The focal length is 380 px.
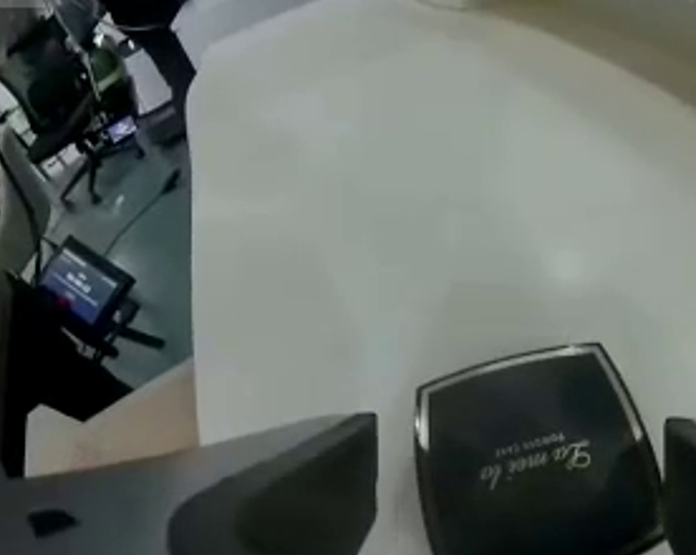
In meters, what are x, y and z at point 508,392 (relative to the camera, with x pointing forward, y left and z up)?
(0.106, -0.045, -0.036)

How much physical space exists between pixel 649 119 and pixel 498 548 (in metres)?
0.23

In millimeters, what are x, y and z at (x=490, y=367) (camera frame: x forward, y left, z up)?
(114, -43, -29)

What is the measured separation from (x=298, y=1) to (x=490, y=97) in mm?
977

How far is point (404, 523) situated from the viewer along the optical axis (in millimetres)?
117

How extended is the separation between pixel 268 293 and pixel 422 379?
91 millimetres

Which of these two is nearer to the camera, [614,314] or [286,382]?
[614,314]

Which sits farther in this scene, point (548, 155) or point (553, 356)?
point (548, 155)

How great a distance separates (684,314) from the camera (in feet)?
0.35

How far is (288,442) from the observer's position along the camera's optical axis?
0.262ft

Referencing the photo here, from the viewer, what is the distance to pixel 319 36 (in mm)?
418

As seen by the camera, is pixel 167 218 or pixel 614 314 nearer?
pixel 614 314

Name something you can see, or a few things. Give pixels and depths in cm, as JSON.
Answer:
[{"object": "black square makeup compact", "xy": [538, 470], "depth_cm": 9.1}]

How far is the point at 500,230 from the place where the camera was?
16.4 cm

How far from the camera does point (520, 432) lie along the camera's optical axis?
3.88 inches

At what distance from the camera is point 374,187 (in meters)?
0.21

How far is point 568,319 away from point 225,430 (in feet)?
0.48

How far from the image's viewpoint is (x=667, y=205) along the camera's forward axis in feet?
0.43
